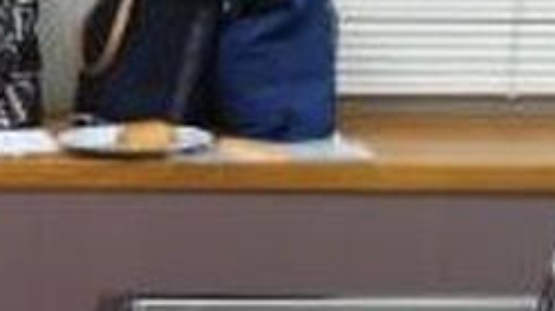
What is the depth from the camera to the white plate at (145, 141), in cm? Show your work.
Edges: (58, 139), (213, 139)
Actual span parallel to the image plane ~ 23.1 cm
Span in pixels = 213 - 58 = 155 px
Focal length ~ 1620 px
Depth = focal length * actual span / span in pixels = 1620 * 23.1 / 155 = 241.4 cm
